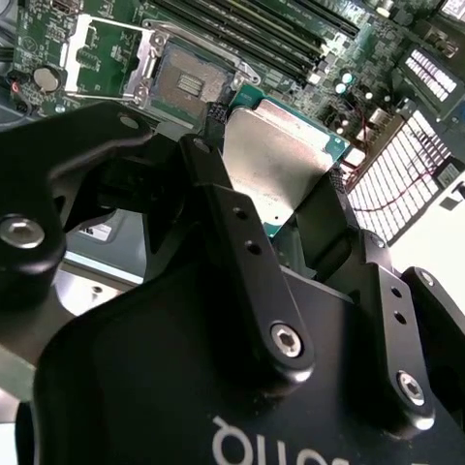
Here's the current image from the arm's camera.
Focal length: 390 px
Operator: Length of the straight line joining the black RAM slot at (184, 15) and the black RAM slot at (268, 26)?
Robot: Best guess: 6.5 centimeters.
